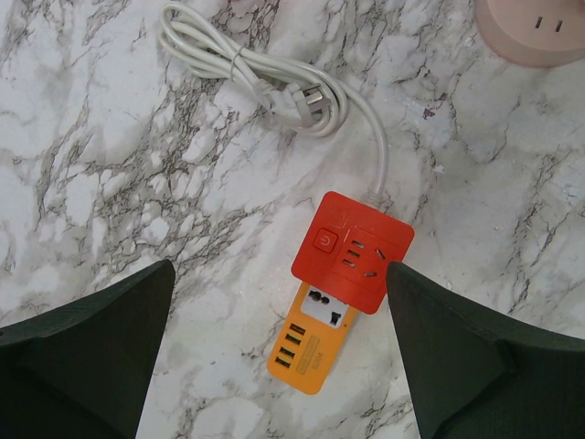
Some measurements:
Fill the blank with right or left so the sentence is correct for the camera view: 'The gripper is not to the ___ of the red cube socket.'
Answer:
right
In a 180-degree rotated copy of this photo, is the gripper to the right of the red cube socket?
Answer:
yes
